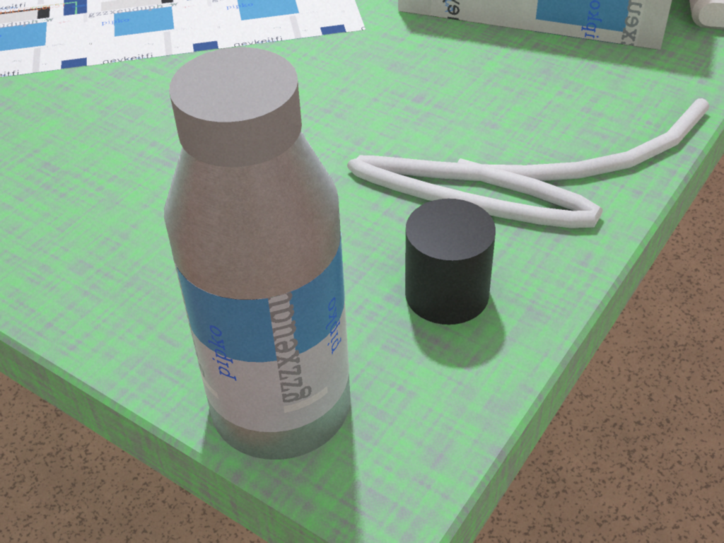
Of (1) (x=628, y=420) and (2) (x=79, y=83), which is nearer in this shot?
(2) (x=79, y=83)

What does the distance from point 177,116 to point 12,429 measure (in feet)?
3.226

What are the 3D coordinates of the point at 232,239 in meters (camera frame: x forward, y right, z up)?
(0.231, -0.031, 0.008)

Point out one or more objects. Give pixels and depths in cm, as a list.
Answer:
- cylinder (449, 260): 30.9 cm

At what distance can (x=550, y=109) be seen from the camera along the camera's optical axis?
1.367 ft

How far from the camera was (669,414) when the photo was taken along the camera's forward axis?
109.7 cm

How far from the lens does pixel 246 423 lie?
0.284 metres

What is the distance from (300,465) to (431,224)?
0.298 ft

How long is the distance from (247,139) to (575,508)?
885 mm

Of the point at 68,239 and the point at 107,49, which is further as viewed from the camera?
the point at 107,49

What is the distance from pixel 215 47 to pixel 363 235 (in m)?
0.149

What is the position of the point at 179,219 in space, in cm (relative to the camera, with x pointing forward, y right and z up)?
(23.8, -4.5, 1.3)

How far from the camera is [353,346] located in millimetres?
326

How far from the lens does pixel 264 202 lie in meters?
0.228

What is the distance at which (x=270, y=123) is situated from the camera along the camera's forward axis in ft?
0.711

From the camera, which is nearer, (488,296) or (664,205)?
(488,296)

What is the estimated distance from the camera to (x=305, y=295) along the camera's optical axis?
0.816 feet

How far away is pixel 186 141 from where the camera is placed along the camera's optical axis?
0.223 meters
